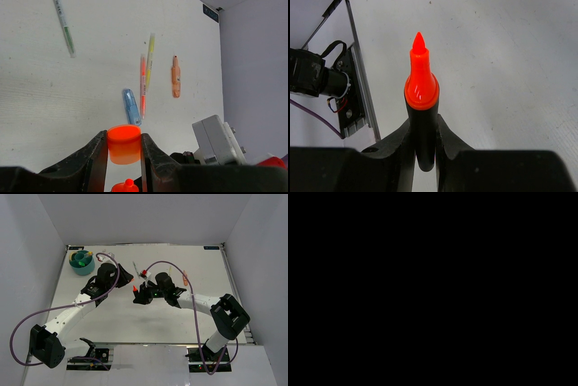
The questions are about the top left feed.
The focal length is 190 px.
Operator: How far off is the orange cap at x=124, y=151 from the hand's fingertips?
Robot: ~1.3 cm.
